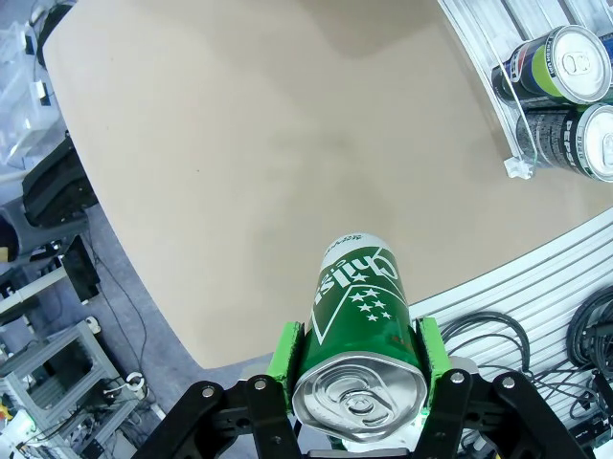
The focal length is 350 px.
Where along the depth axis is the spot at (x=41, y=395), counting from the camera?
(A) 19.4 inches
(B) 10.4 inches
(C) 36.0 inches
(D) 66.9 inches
D

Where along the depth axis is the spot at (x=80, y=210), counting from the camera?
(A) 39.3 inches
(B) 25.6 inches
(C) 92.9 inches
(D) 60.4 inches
D

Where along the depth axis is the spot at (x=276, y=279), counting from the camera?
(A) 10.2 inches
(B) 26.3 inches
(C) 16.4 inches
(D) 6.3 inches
C

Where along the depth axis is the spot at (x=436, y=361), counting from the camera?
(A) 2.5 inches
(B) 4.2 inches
B

